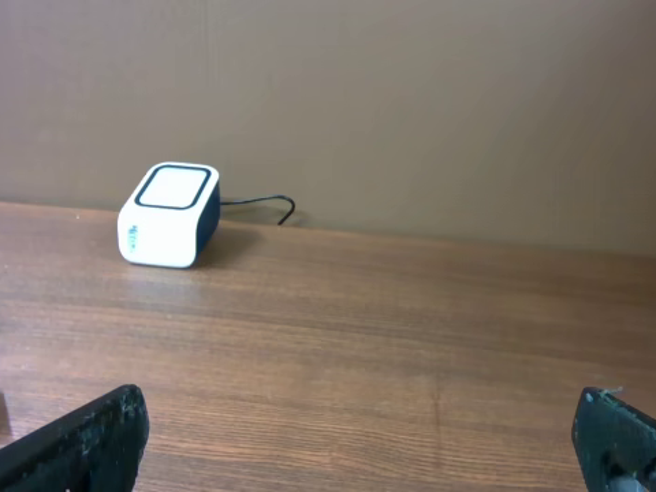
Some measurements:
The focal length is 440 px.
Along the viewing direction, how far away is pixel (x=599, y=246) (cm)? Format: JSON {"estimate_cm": 62.3}
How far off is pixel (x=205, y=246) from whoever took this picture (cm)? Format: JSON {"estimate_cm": 57.1}
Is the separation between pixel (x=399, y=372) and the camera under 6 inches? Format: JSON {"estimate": false}
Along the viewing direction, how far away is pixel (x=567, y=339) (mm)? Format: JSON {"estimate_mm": 427}
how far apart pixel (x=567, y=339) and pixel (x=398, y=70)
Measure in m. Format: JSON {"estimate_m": 0.374}
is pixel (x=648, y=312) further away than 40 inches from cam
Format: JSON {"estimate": false}
